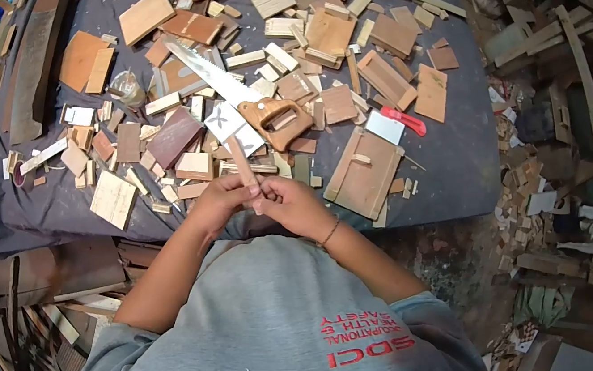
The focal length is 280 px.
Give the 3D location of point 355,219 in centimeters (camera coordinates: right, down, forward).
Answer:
(13.7, 8.0, 63.0)

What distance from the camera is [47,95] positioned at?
0.541 meters

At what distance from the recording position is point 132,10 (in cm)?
56.8

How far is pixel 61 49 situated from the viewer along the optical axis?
0.549 m

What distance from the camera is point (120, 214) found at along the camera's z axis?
554mm

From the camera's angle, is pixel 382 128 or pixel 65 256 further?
pixel 65 256

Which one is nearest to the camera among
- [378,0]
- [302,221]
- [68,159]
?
[302,221]

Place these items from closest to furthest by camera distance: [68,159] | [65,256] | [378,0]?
[68,159] < [378,0] < [65,256]

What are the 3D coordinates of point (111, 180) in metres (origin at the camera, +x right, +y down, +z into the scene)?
(-0.441, -0.005, 0.555)

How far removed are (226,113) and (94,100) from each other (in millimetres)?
395

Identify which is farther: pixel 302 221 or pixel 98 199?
pixel 98 199

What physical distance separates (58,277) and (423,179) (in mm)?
1519

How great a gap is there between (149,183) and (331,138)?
43.6cm

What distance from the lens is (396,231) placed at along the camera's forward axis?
1.379 meters

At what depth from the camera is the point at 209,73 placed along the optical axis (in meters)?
0.574

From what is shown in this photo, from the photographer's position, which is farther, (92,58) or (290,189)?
(92,58)

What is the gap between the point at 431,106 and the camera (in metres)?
0.620

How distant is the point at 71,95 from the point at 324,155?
2.374ft

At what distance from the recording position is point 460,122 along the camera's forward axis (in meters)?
0.644

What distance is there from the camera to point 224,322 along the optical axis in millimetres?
245

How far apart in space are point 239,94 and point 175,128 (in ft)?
0.521

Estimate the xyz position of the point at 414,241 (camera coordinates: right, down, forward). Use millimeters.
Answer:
(657, 312, 1412)

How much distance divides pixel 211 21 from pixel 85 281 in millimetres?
1222
